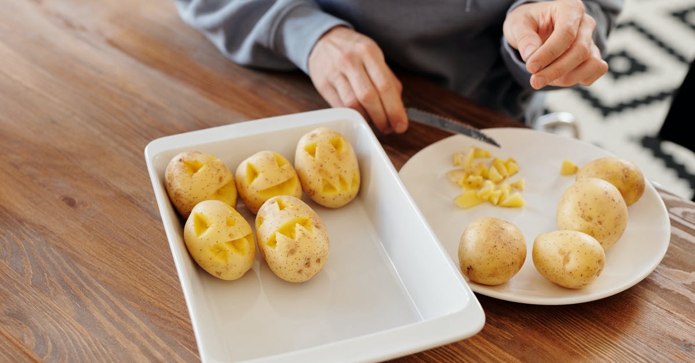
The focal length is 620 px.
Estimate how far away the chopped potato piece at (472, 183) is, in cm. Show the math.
Opposite edges: (462, 182), (485, 182)
Physical size ≈ 3.2 cm
Size in pixels = 485 - 462 = 23 px
Depth = focal length × physical size / size in pixels = 620 × 3.2 / 23 = 86.3 cm
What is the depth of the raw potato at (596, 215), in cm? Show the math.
Opposite edges: (560, 198), (626, 227)
Physical size ≈ 8.6 cm
Size in pixels = √((626 - 560)² + (227 - 198)²) = 72 px
Depth = focal length × physical size / size in pixels = 620 × 8.6 / 72 = 74.1 cm
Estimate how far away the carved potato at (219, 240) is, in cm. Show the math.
Opposite edges: (219, 201), (220, 279)
Physical size ≈ 8.5 cm
Size in pixels = √((220 - 219)² + (279 - 201)²) = 78 px
Depth = focal length × physical size / size in pixels = 620 × 8.5 / 78 = 67.6 cm
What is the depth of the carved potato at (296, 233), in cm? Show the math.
Opposite edges: (292, 196), (292, 282)
Physical size ≈ 9.4 cm
Size in pixels = 282 - 196 = 86 px
Depth = focal length × physical size / size in pixels = 620 × 9.4 / 86 = 67.8 cm
